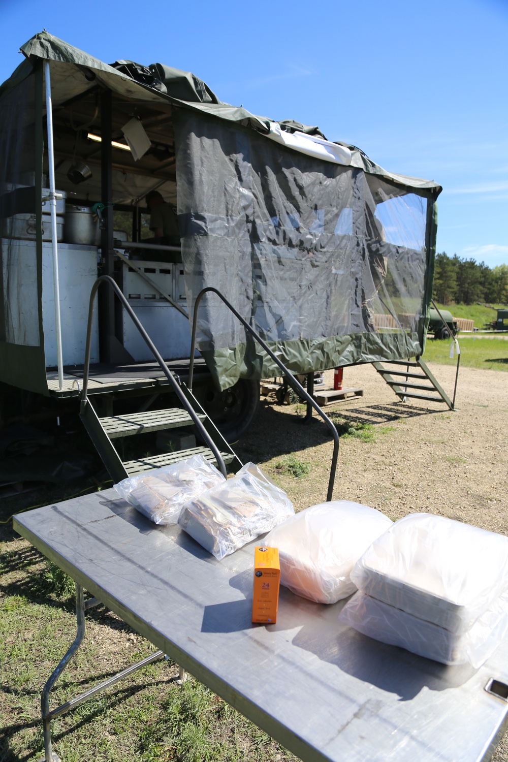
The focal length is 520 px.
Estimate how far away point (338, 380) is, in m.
8.352
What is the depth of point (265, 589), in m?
1.359
